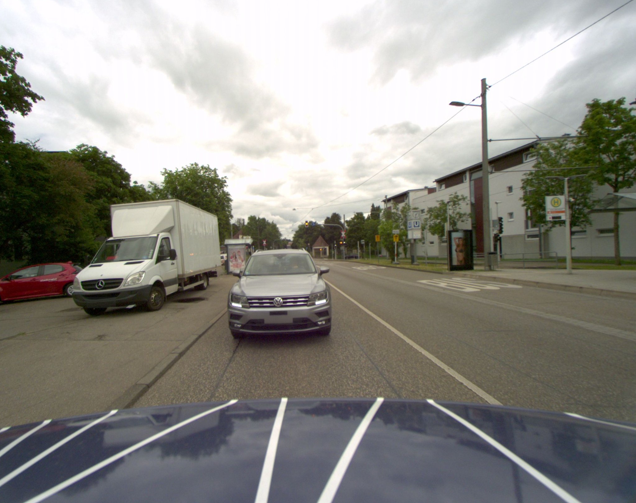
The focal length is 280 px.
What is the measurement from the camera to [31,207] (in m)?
11.7

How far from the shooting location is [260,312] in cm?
440

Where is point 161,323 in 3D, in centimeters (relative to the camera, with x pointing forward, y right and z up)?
(655, -389, -176)

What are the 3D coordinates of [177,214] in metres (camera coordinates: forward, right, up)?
(8.87, -4.66, 1.22)

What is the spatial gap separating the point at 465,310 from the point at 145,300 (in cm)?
857

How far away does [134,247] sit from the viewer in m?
8.58

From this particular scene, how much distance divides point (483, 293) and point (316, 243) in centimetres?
6872

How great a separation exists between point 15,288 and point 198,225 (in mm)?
7151

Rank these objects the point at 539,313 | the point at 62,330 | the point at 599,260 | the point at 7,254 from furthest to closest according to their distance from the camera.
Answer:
the point at 599,260, the point at 7,254, the point at 539,313, the point at 62,330

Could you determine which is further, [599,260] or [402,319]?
[599,260]

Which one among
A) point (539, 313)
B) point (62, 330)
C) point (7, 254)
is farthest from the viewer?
point (7, 254)

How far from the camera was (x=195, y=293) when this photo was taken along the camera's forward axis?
38.2ft

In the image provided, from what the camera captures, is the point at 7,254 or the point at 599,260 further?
the point at 599,260

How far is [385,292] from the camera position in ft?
37.7

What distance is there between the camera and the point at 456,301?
9.52 metres

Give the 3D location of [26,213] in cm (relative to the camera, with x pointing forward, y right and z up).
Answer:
(1193, -1390, 183)

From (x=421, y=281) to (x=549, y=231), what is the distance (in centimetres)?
1750

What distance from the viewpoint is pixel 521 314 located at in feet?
25.7

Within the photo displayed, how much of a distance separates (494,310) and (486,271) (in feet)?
30.4

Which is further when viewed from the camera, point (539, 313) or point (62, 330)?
point (539, 313)

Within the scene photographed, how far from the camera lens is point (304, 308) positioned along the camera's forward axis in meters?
4.46

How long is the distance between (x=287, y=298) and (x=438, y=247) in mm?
42450

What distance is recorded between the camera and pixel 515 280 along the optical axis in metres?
12.4
